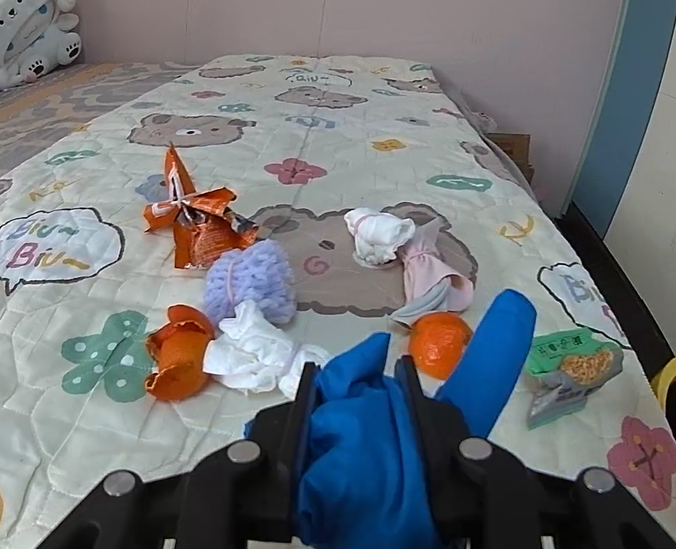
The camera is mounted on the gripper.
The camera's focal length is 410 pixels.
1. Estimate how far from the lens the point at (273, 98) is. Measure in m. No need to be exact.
0.94
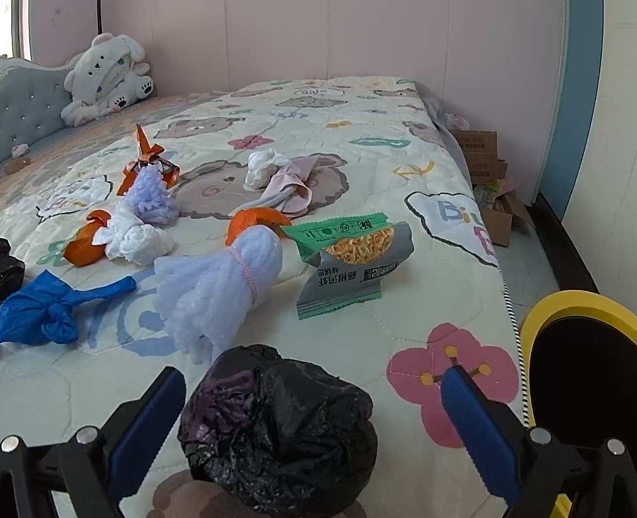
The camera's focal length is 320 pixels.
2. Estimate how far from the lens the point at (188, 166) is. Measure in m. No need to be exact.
0.45
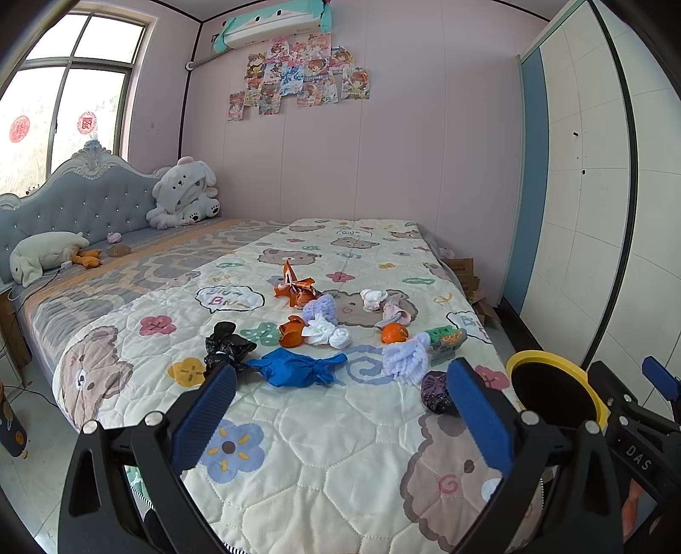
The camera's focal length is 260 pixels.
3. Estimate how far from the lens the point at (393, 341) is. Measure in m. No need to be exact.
0.44
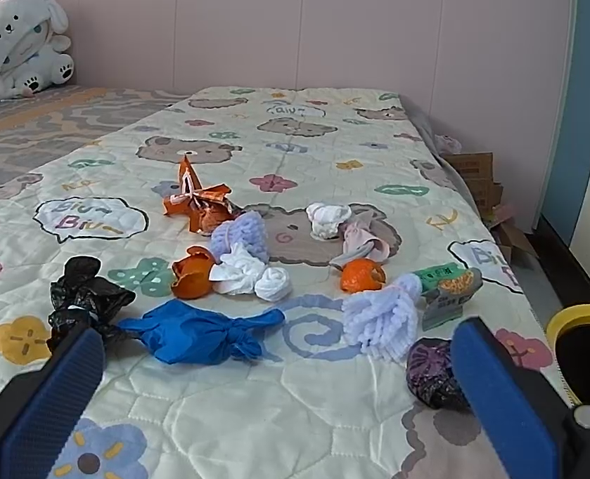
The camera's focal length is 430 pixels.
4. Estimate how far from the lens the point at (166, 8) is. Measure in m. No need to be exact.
1.77
